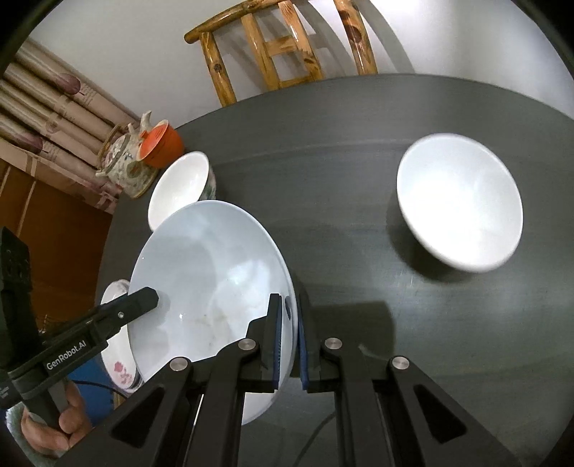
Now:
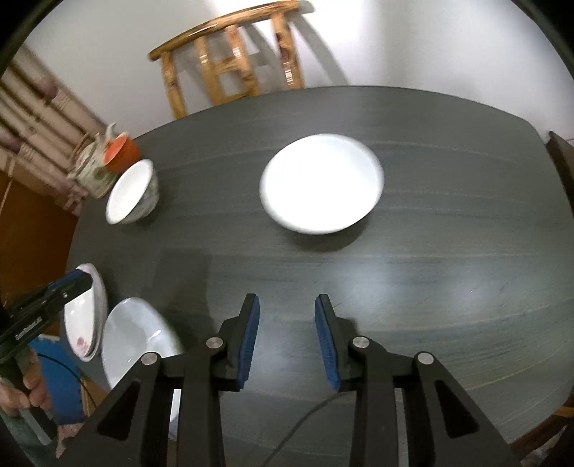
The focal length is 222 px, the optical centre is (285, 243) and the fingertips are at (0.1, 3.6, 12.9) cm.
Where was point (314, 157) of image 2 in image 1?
[440, 163]
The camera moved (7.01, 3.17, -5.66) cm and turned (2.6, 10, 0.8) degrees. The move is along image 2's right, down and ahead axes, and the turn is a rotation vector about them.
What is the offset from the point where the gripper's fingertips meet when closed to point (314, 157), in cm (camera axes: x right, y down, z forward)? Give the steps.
Match in image 1: (440, 163)
Lens distortion: too large to triangulate
Depth by eye ≈ 22.7 cm
Right of the camera ≈ 3.1 cm
Down from the camera ≈ -9.3 cm
From the fingertips = (right, down, depth) - fingertips = (3.1, -9.3, 22.7) - (0.1, 3.6, 12.9) = (3.0, -12.9, 9.8) cm
Between the fingers? no
